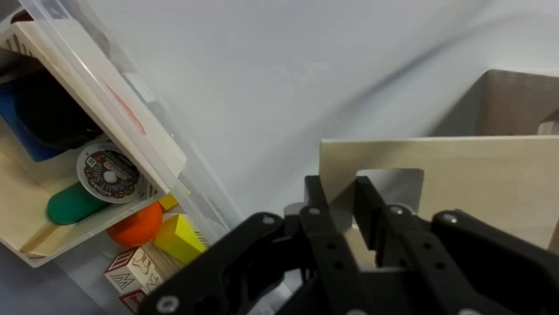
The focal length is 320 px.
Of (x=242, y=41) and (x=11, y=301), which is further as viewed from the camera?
(x=11, y=301)

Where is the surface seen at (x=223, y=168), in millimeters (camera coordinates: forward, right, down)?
(322, -59, 9)

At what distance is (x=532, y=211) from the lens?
0.172m

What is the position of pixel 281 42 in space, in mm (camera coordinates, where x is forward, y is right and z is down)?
(281, 0, -103)

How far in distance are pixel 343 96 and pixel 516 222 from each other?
0.168 meters

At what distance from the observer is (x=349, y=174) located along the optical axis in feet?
0.546

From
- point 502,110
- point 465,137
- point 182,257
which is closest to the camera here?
point 465,137

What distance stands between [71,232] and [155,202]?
2.81 inches

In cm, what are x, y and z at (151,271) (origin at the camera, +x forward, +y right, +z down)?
(33.7, -13.7, 11.7)

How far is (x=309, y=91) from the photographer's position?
29.5cm

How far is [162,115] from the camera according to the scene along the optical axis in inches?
11.78

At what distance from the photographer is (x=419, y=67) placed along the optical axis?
28.6 cm

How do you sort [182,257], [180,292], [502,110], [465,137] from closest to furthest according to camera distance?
1. [180,292]
2. [465,137]
3. [502,110]
4. [182,257]

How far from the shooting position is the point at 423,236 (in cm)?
10.3

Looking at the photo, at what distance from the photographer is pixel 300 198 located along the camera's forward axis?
1.094 ft

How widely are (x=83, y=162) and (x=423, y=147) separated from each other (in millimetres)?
226

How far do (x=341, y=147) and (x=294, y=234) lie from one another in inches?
2.30

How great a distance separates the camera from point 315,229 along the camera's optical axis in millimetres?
114

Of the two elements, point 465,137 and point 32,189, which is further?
point 32,189

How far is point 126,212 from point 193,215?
0.193 feet

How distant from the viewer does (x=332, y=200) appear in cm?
17.2

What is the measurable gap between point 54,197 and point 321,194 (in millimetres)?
250

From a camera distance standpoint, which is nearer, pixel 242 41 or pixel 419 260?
pixel 419 260
